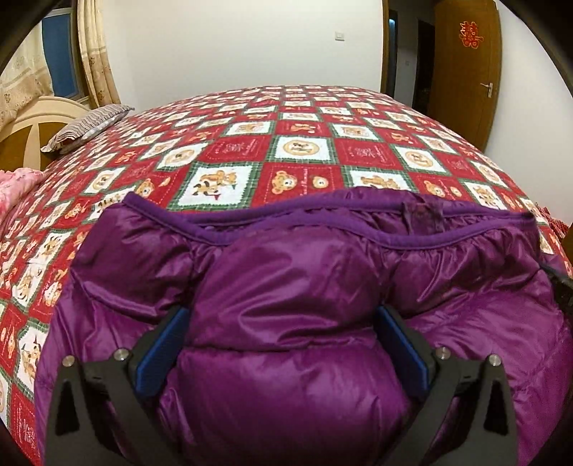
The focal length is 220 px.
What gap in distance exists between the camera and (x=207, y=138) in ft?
1.128

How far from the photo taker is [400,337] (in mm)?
80

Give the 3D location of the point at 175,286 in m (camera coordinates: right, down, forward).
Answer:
(-0.066, 0.024, 0.124)

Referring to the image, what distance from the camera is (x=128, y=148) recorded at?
39.8cm

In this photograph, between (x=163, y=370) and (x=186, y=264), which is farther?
(x=186, y=264)

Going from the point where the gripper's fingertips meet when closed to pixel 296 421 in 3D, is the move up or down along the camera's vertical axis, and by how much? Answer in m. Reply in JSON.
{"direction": "down", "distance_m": 0.026}

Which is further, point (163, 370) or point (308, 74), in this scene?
point (308, 74)

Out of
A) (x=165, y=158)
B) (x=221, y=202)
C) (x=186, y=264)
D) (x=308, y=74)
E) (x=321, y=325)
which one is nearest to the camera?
(x=321, y=325)

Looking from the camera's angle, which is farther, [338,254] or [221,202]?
[221,202]

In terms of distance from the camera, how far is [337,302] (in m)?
0.097

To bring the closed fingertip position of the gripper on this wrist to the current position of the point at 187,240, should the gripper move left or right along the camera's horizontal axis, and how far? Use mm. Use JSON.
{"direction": "left", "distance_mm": 61}

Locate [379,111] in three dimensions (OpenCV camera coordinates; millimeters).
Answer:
(263, -367, 477)

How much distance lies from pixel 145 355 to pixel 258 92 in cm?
90.6

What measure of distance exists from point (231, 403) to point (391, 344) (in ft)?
0.239

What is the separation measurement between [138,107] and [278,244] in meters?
2.089

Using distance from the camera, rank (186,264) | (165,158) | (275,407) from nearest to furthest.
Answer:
(275,407) < (186,264) < (165,158)

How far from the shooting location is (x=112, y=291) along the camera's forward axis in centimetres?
11.4

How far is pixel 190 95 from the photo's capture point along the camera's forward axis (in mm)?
1380

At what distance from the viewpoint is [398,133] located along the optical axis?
0.349 m

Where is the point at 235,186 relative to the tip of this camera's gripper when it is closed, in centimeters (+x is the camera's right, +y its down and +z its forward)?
(-4.9, -9.9, 9.6)

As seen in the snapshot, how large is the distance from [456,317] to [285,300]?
11.5 cm

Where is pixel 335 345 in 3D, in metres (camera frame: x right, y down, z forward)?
(0.024, 0.043, 0.090)

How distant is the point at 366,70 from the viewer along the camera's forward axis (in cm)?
132.3

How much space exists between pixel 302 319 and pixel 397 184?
20.7 centimetres

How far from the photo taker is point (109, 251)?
11.2cm

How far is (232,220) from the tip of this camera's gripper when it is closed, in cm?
6.8
